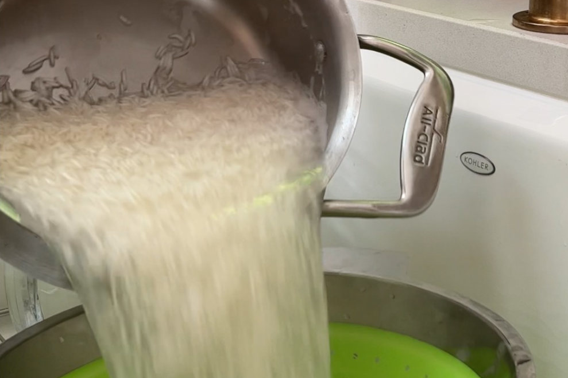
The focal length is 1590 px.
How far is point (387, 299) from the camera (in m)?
0.897
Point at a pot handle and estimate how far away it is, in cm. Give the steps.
Location: (413, 141)
Edges: (393, 217), (429, 59)
Size in the image = sqrt((429 - 393)^2 + (217 - 59)^2) = 162 px
True size ≈ 8.8 cm
Distance from the camera = focal length * true size / size in the image = 1590 * 8.8 / 162 = 86.4 cm
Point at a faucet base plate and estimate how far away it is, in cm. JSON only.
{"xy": [563, 28], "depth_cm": 97.0}
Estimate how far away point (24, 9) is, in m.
0.900
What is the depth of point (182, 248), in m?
0.803
